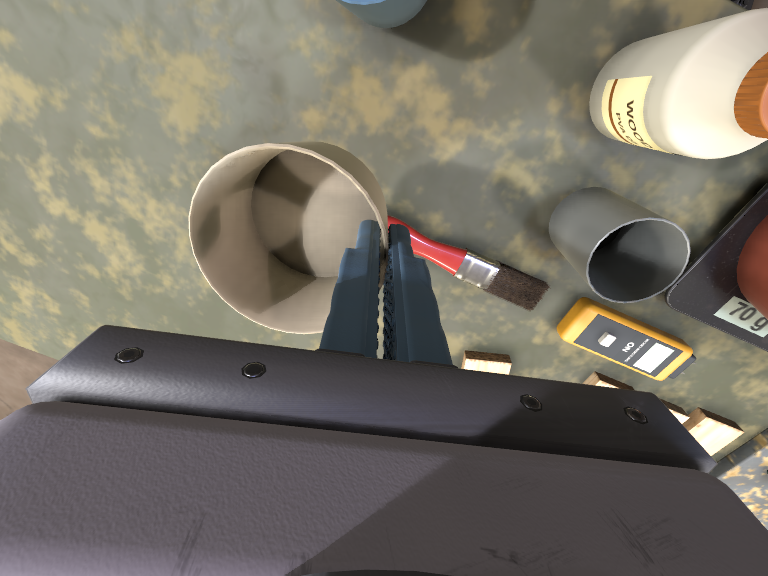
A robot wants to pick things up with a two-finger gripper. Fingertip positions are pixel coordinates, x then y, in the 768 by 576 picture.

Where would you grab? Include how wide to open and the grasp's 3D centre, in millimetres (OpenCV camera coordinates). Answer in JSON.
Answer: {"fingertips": [[601, 359], [647, 311]], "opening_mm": 71, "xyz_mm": [262, 53, 386]}

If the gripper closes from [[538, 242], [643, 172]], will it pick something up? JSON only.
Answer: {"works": false, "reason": "slips"}

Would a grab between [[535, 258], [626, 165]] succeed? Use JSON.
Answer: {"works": false, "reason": "slips"}

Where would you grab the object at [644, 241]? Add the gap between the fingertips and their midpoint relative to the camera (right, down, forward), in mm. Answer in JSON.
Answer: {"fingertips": [[572, 286], [669, 201]], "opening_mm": 90, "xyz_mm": [187, -33, 283]}

